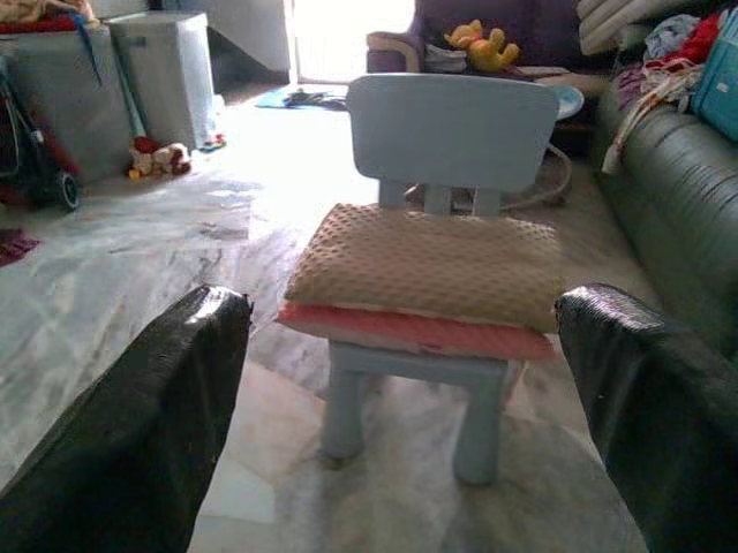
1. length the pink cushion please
Around 0.427 metres
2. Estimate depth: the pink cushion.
Around 0.718 metres
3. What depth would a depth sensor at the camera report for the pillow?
Around 0.758 metres
